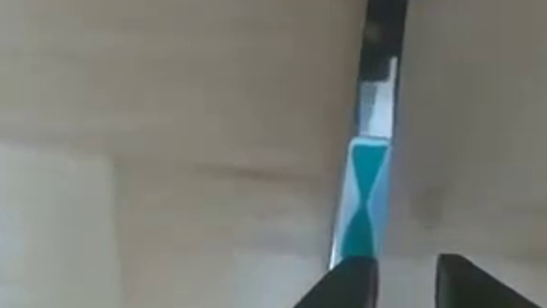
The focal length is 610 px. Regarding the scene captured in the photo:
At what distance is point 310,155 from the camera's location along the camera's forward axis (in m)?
0.101

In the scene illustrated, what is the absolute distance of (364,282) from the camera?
0.084 meters

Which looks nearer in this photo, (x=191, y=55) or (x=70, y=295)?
(x=191, y=55)

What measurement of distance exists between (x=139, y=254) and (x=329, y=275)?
41mm

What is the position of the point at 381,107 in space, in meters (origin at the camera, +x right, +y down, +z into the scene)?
(0.017, -0.007, 0.096)

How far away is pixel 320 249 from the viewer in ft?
0.367

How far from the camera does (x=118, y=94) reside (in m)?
0.096

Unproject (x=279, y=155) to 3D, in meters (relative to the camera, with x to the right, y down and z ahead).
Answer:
(0.001, 0.000, 0.101)

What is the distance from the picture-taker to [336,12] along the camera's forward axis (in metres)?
0.088

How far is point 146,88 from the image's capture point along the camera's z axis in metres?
0.095

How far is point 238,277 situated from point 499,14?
6.6 centimetres

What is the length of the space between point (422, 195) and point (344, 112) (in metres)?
0.022

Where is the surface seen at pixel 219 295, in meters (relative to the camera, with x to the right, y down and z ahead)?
(-0.010, 0.028, 0.119)

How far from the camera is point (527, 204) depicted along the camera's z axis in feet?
0.343

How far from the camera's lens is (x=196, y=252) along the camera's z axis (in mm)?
113

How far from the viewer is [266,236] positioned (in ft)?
0.362

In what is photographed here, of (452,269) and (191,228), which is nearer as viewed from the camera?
(452,269)
